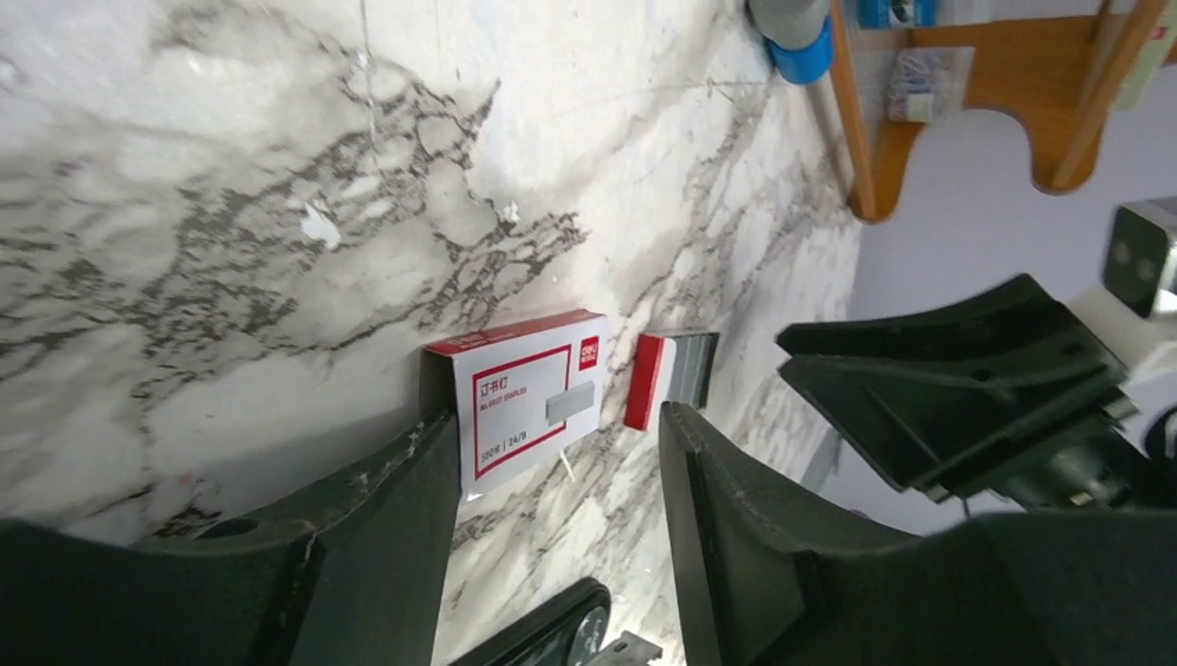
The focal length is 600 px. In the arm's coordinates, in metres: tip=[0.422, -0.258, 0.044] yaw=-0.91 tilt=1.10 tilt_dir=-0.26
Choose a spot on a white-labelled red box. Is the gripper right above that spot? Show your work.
White-labelled red box: pixel (517, 373)
Going straight down, the gripper lands at: (512, 401)
Offset right in the image ≈ 0.002 m
Offset up in the image ≈ 0.007 m
Image right, in the arm's axes = (cos(yaw), sin(yaw)) = (cos(-0.91), sin(-0.91)) = (0.614, -0.790)
Image up, in the arm's axes = (-sin(yaw), cos(yaw)) = (0.790, 0.614)
Move = offset right · image right + offset up · image up = 0.002 · (0.614, -0.790) + 0.007 · (0.790, 0.614) = (0.007, 0.003) m
Target = tip + move = (0.422, -0.258) + (0.007, 0.003) = (0.429, -0.255) m
Length of the move = √(0.007² + 0.003²) = 0.008 m
Lined up (within 0.02 m)? 0.008 < 0.02, so yes
